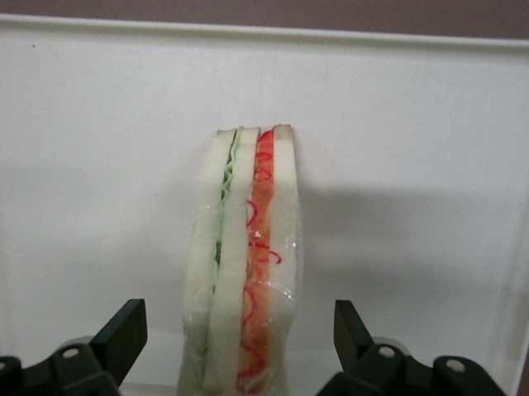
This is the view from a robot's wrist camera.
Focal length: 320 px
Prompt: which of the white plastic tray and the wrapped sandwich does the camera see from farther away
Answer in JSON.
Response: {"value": "white plastic tray"}

